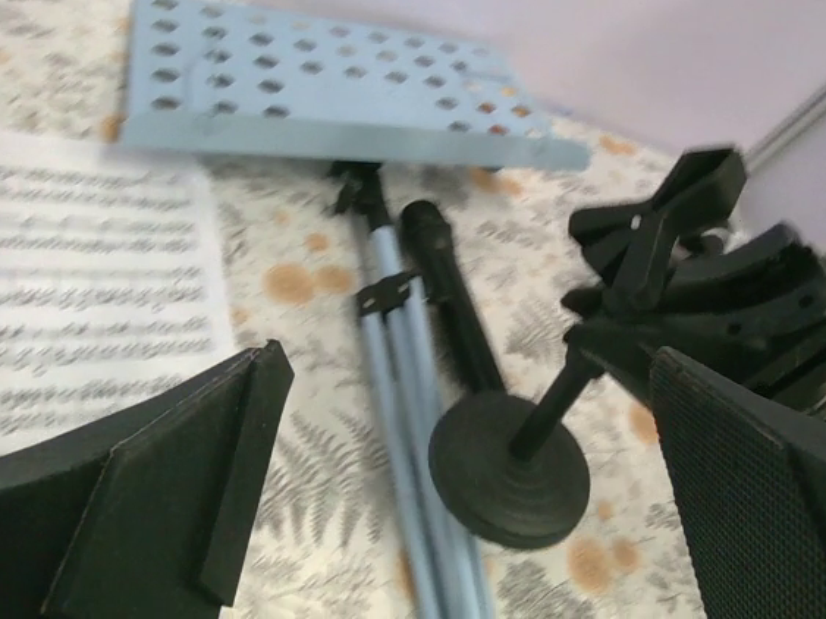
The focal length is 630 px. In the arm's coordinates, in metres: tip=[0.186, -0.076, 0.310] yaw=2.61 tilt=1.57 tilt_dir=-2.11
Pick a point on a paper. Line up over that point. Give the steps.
Paper: pixel (40, 292)
Where the gripper would land: (203, 609)
Error right in the image: about -0.147 m
Error up in the image: about 0.169 m
Image right, in the arm's axes = (cos(yaw), sin(yaw)) = (cos(2.61), sin(2.61)) = (-0.862, 0.507)
Image up, in the arm's axes = (-sin(yaw), cos(yaw)) = (-0.507, -0.862)
Move = error right * image right + error up * image up = -0.147 * (-0.862, 0.507) + 0.169 * (-0.507, -0.862) = (0.041, -0.220) m
Goal = tip + move = (0.186, -0.076) + (0.041, -0.220) = (0.227, -0.296) m
Length of the move = sqrt(0.041^2 + (-0.220)^2) = 0.224 m
Lined up already (within 0.02 m)? 0.224 >= 0.02, so no
